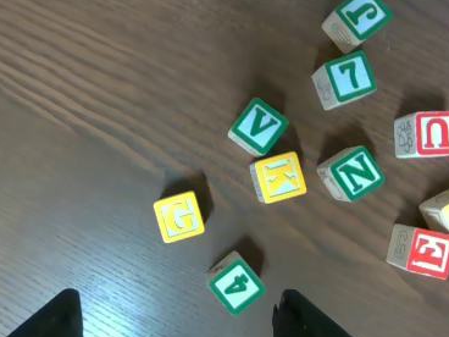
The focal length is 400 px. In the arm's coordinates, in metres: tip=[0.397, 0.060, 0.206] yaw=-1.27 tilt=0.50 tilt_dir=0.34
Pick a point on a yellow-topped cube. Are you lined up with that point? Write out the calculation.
Yellow-topped cube: at (276, 171)
Spot straight below the gripper: (179, 233)
Error right in the picture ≈ 0.067 m
Error up in the picture ≈ 0.044 m
Picture right, in the arm's axes = (cos(yaw), sin(yaw)) = (cos(-1.27), sin(-1.27)) = (0.296, -0.955)
Picture up, in the arm's axes = (-sin(yaw), cos(yaw)) = (0.955, 0.296)
Move = error right · picture right + error up · picture up = 0.067 · (0.296, -0.955) + 0.044 · (0.955, 0.296) = (0.062, -0.051) m
Target = tip + move = (0.397, 0.060) + (0.062, -0.051) = (0.459, 0.009) m
Length of the move = √(0.062² + (-0.051)²) = 0.080 m
Lined up (within 0.02 m)? 0.080 ≥ 0.02, so no
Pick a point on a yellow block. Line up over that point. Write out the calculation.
Yellow block: at (178, 215)
Spot straight below the gripper: (179, 233)
Error right in the picture ≈ 0.000 m
Error up in the picture ≈ 0.013 m
Picture right, in the arm's axes = (cos(yaw), sin(yaw)) = (cos(-1.27), sin(-1.27)) = (0.296, -0.955)
Picture up, in the arm's axes = (-sin(yaw), cos(yaw)) = (0.955, 0.296)
Move = error right · picture right + error up · picture up = 0.000 · (0.296, -0.955) + 0.013 · (0.955, 0.296) = (0.012, 0.004) m
Target = tip + move = (0.397, 0.060) + (0.012, 0.004) = (0.409, 0.064) m
Length of the move = √(0.012² + 0.004²) = 0.013 m
Lined up to begin with (within 0.02 m)? 0.013 < 0.02, so yes
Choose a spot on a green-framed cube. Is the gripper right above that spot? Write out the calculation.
Green-framed cube: at (260, 125)
Spot straight below the gripper: (179, 233)
Error right in the picture ≈ 0.056 m
Error up in the picture ≈ 0.076 m
Picture right, in the arm's axes = (cos(yaw), sin(yaw)) = (cos(-1.27), sin(-1.27)) = (0.296, -0.955)
Picture up, in the arm's axes = (-sin(yaw), cos(yaw)) = (0.955, 0.296)
Move = error right · picture right + error up · picture up = 0.056 · (0.296, -0.955) + 0.076 · (0.955, 0.296) = (0.089, -0.031) m
Target = tip + move = (0.397, 0.060) + (0.089, -0.031) = (0.486, 0.029) m
Length of the move = √(0.089² + (-0.031)²) = 0.094 m
Lined up (within 0.02 m)? 0.094 ≥ 0.02, so no
